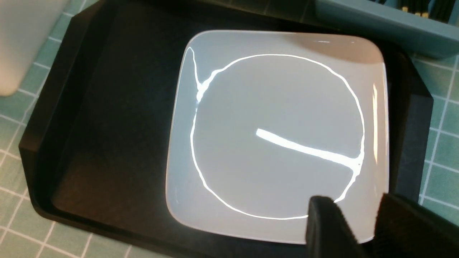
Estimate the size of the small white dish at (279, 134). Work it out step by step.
Actual span ≈ 24.7 cm
Opposite edges: (171, 131), (388, 143)
Span in pixels = √((388 − 171)² + (143 − 131)²) = 217 px
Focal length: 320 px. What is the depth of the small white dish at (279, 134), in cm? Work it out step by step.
Depth = focal length × actual span / span in pixels = 320 × 24.7 / 217 = 36.4 cm
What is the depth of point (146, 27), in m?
0.423
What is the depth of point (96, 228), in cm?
37.0
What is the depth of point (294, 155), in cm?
37.6
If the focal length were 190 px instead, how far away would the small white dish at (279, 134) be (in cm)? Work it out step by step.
Depth = focal length × actual span / span in pixels = 190 × 24.7 / 217 = 21.6 cm
